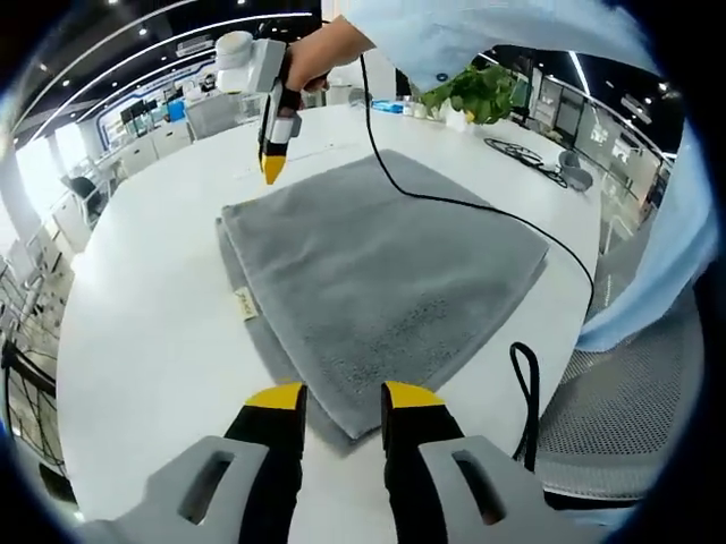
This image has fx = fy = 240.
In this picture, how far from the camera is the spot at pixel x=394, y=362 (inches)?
Depth: 7.1 in.
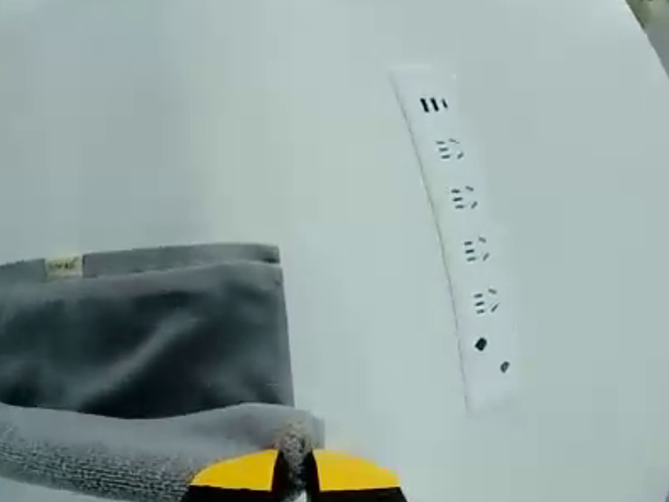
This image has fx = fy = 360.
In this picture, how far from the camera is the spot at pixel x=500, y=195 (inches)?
Depth: 11.1 in.
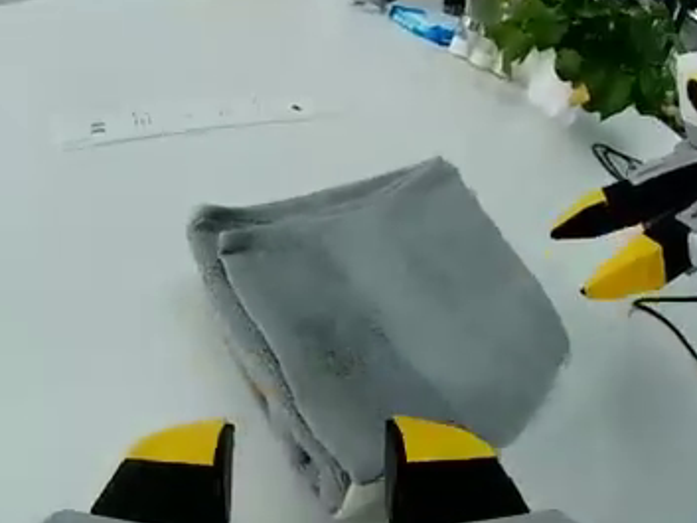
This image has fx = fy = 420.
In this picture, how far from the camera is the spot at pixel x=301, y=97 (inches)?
Depth: 17.3 in.
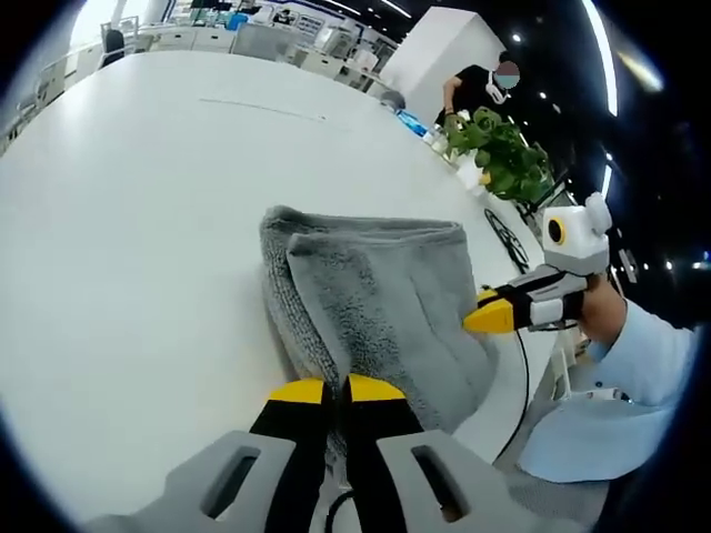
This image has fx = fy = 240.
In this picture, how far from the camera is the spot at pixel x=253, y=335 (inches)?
Depth: 5.0 in.
